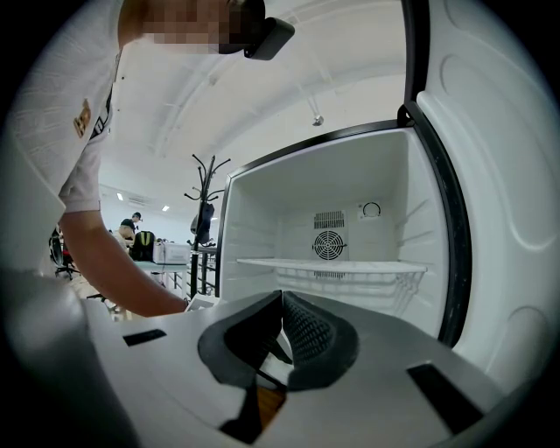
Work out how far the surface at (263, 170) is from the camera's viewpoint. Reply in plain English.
27.4 cm from the camera.
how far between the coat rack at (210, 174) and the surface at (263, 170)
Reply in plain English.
About 93.8 cm.
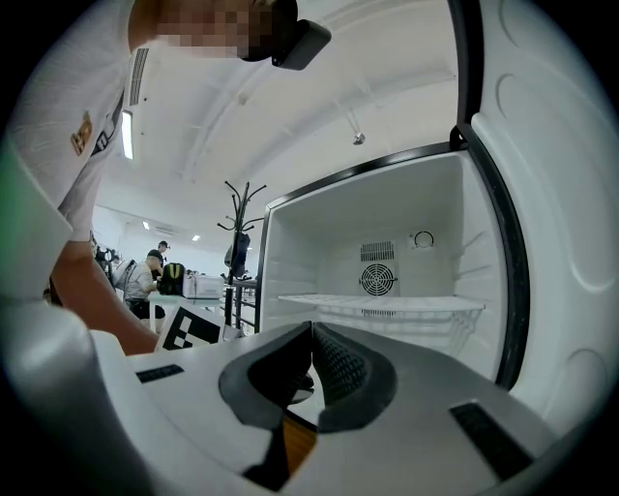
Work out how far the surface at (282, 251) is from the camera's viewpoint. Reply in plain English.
35.5 cm from the camera.
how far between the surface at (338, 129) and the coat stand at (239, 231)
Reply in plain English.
About 278.7 cm.
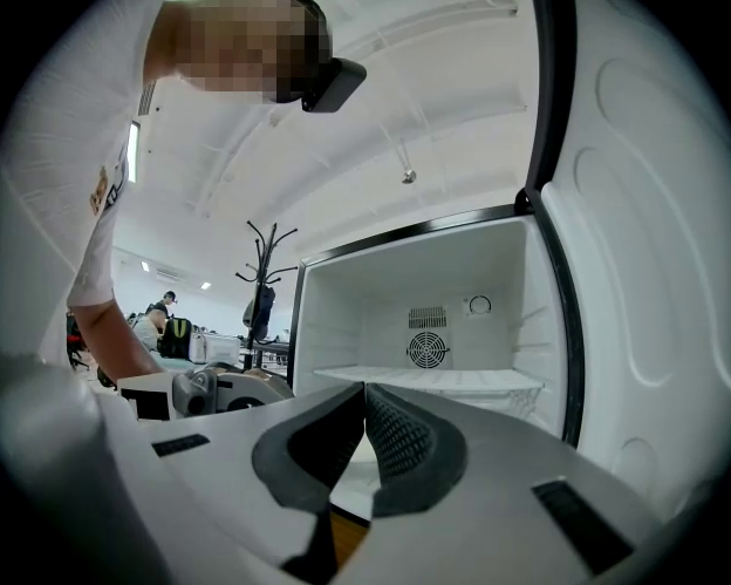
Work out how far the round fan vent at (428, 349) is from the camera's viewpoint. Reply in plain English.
38.0 cm from the camera.
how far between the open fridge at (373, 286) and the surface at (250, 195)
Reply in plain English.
About 394.1 cm.
